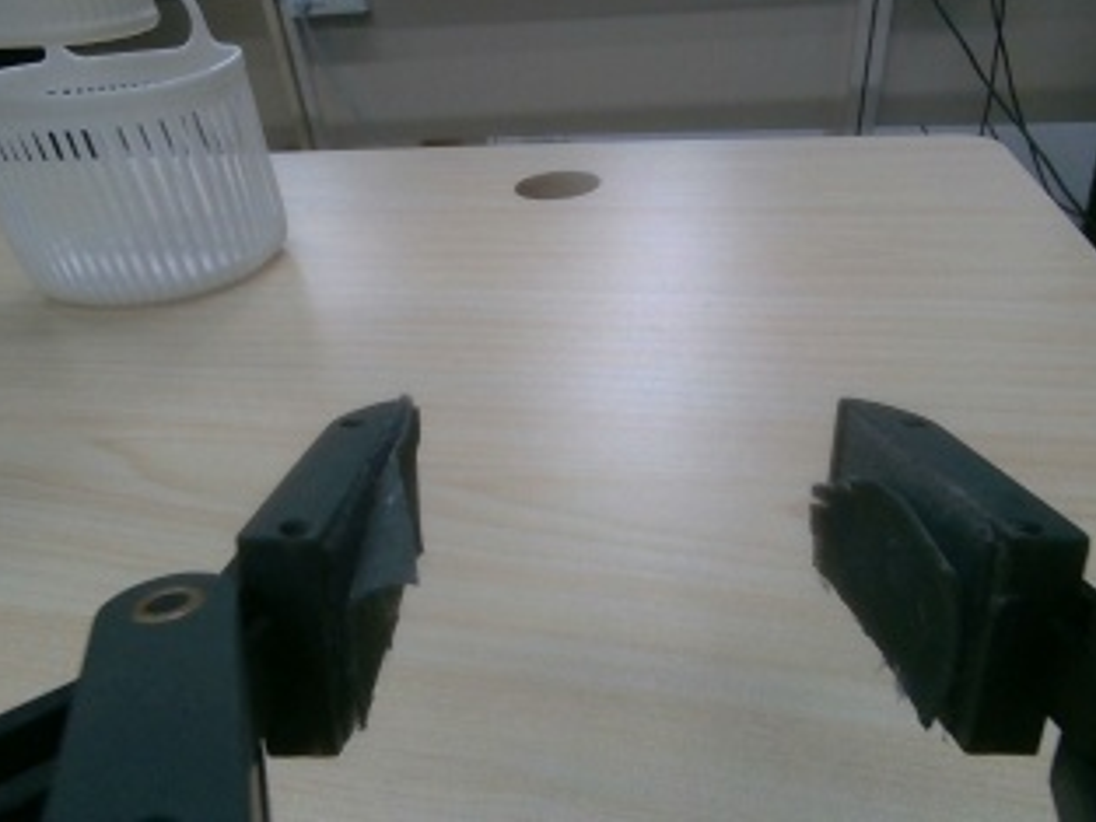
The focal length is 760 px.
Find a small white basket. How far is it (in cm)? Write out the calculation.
Position in the image: (113, 176)
Edges: (1, 221), (254, 110)
Size in pixels = sqrt((254 - 1)^2 + (221 - 110)^2) = 276 px
Real size: about 12.1 cm
Distance from the camera = focal length * real size / size in pixels = 760 * 12.1 / 276 = 33.3 cm
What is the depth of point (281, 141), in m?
1.756
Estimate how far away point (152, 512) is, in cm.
23.0
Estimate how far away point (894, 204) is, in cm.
37.1
